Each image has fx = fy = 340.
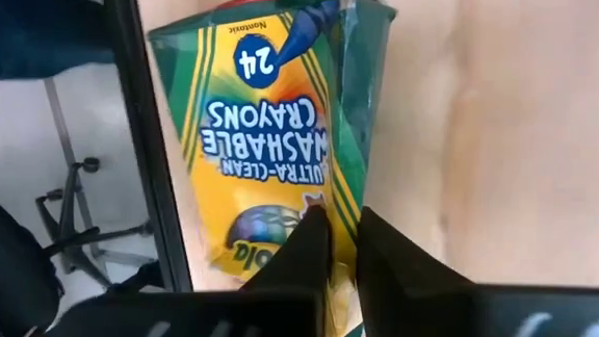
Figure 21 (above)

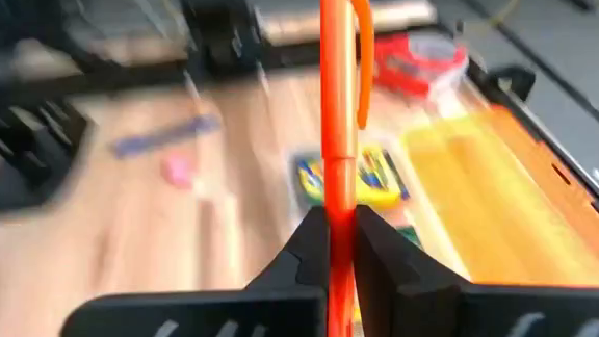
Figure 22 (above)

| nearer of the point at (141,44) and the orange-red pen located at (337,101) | The orange-red pen located at (337,101). |
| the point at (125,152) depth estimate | 43.8 cm. |
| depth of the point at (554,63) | 194.5 cm. |
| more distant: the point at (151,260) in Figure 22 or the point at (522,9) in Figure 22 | The point at (522,9) in Figure 22. |
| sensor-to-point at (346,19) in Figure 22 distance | 9.0 cm. |
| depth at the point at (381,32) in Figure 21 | 8.0 cm. |
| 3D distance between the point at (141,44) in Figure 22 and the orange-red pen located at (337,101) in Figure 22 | 61.4 cm. |
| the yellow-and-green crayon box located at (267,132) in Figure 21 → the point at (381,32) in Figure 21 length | 4.1 cm. |
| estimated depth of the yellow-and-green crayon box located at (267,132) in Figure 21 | 9.9 cm. |
